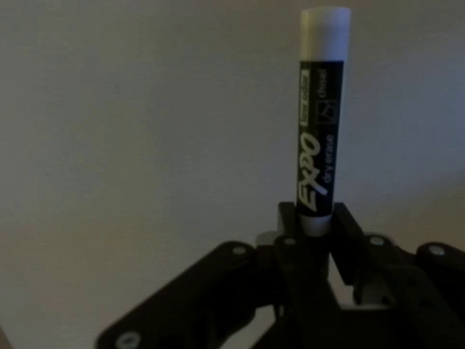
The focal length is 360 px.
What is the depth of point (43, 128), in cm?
24.1
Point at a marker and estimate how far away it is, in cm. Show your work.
Position in the image: (325, 21)
Endpoints: (298, 121), (339, 121)
Size in the image = 339 - 298 = 41 px
Actual size ≈ 1.5 cm
Distance = focal length * actual size / size in the image = 360 * 1.5 / 41 = 13.2 cm
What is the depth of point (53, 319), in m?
0.339
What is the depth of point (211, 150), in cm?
23.5
